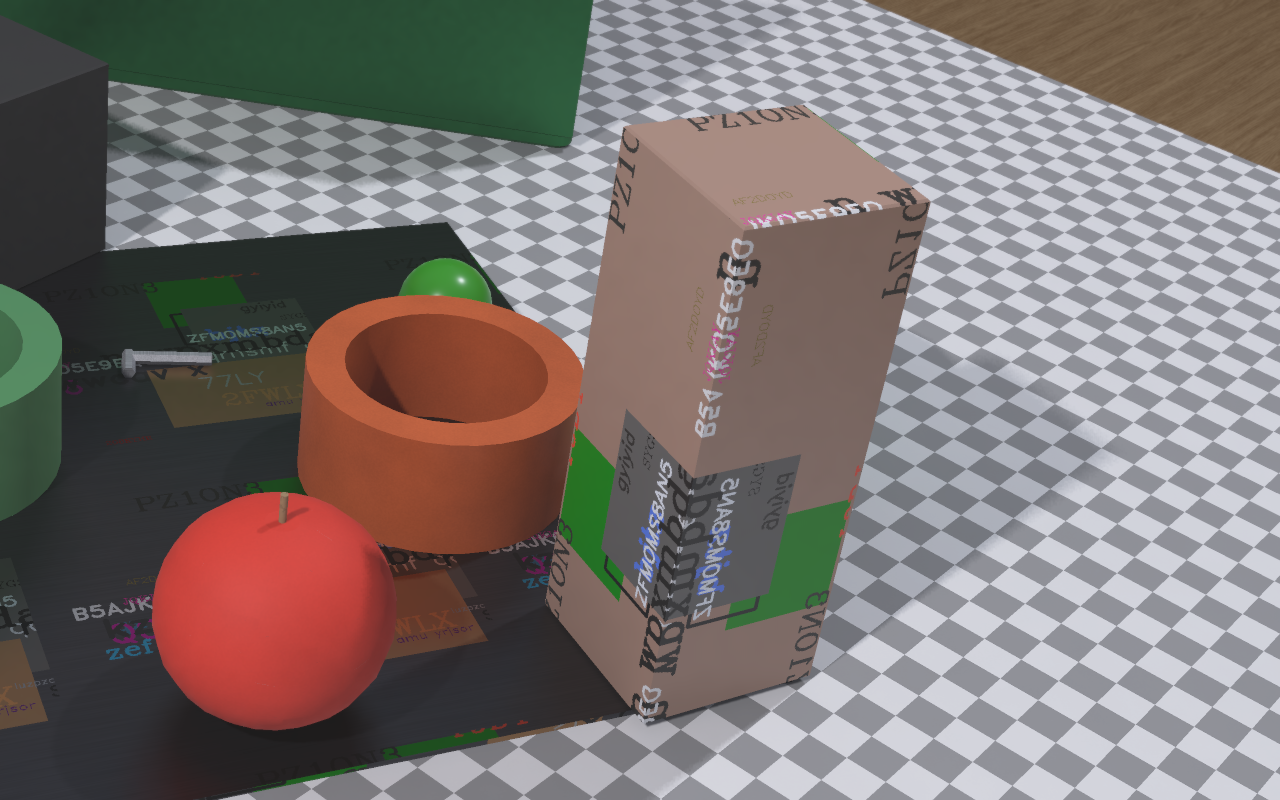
Looking through the camera, the hex key at pixel (161,359) is about 831 millimetres away.
The spot at (479,468) sits 740 millimetres from the camera.
Seen from the camera, the laptop at pixel (347,56) lies at a depth of 1030 millimetres.
Between the spot at (871,464) and the box at pixel (727,400), the one that comes first in depth is the box at pixel (727,400).
